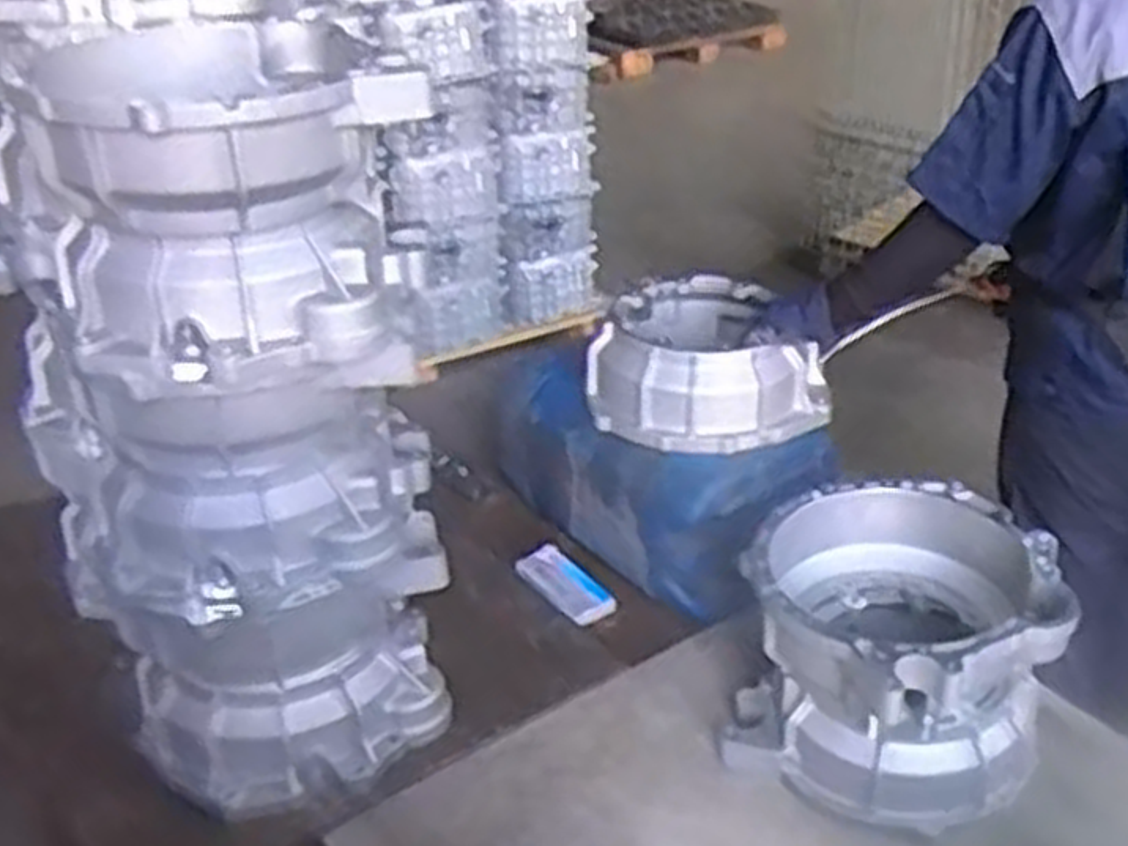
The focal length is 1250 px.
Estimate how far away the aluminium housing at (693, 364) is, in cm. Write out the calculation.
Opposite edges: (584, 361), (823, 361)
Real size ≈ 32.5 cm
Size in the image = 823 - 584 = 239 px
Distance = focal length * real size / size in the image = 1250 * 32.5 / 239 = 170.0 cm
